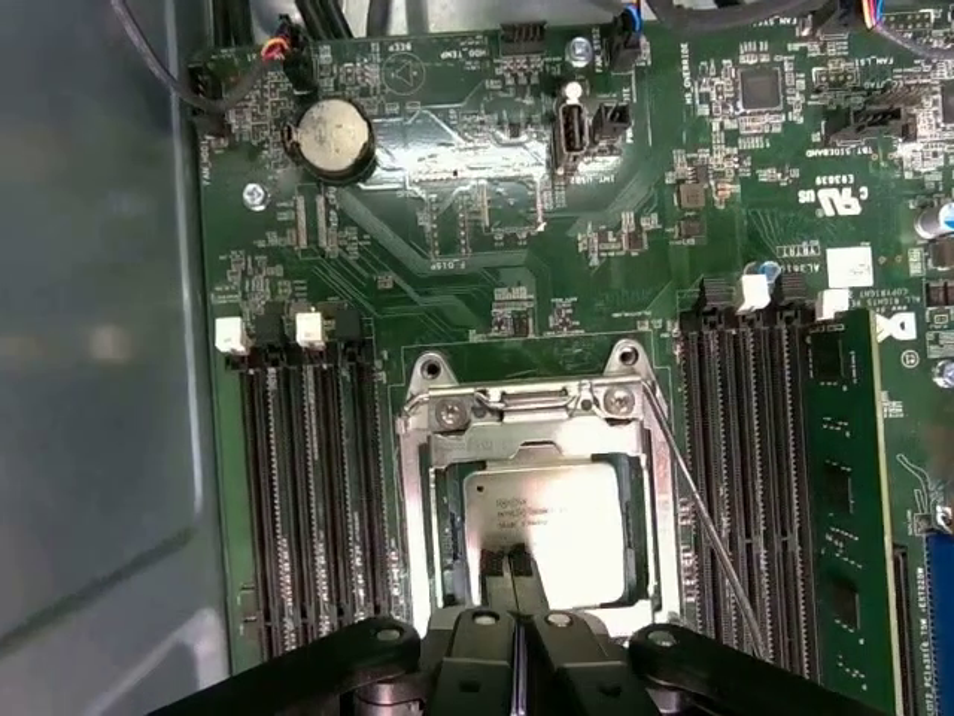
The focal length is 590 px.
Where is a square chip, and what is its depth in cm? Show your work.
Location: (760, 82)
Opposite edges: (760, 67), (760, 111)
Apparent size = 111 - 67 = 44 px
Actual size ~ 1.2 cm
Depth = focal length * actual size / apparent size = 590 * 1.2 / 44 = 16.1 cm
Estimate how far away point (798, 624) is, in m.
0.165
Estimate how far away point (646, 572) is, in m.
0.164
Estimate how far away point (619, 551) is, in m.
0.160
